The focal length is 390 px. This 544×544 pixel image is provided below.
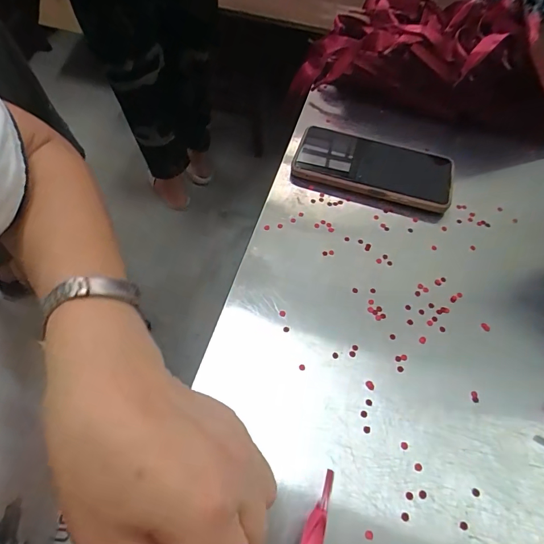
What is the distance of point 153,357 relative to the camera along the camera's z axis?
0.203 m

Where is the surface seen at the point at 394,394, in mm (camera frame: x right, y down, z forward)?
(93, 93, 298)

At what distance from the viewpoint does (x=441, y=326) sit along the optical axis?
330 millimetres

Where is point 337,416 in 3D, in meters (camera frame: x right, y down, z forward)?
(0.047, 0.105, 0.285)

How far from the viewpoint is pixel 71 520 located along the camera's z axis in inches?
6.01

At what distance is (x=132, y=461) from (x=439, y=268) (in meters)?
0.303

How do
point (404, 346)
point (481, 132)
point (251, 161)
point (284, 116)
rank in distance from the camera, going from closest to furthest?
point (404, 346) < point (481, 132) < point (284, 116) < point (251, 161)

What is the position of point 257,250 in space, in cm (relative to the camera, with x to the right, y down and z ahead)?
(-1.3, -2.0, 36.1)

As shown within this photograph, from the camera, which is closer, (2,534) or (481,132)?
(2,534)

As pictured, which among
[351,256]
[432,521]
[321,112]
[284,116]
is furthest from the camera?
[284,116]

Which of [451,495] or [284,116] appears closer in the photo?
[451,495]

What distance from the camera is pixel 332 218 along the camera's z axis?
15.12 inches

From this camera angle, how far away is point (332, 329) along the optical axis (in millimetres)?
321

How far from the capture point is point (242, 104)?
1.324m

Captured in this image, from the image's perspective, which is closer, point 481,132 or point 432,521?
point 432,521

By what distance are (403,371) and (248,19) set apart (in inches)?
42.41

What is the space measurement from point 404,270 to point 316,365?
0.416 feet

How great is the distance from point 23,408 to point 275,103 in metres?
1.263

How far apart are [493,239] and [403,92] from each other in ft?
0.686

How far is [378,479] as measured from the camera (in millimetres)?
264

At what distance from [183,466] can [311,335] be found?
175 millimetres

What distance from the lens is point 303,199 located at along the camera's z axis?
39.9 cm

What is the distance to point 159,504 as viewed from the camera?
152mm
